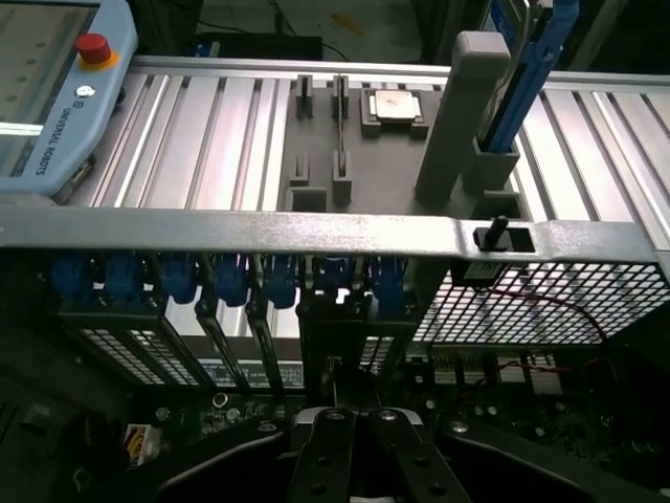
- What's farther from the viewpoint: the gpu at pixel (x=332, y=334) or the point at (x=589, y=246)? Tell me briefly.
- Farther: the gpu at pixel (x=332, y=334)
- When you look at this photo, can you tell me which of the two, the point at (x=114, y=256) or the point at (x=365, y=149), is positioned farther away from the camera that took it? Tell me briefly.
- The point at (x=365, y=149), I'd say.
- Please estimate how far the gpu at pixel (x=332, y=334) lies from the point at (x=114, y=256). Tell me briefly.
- Approximately 90 millimeters.
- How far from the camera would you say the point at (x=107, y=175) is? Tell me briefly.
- About 370 millimeters from the camera.
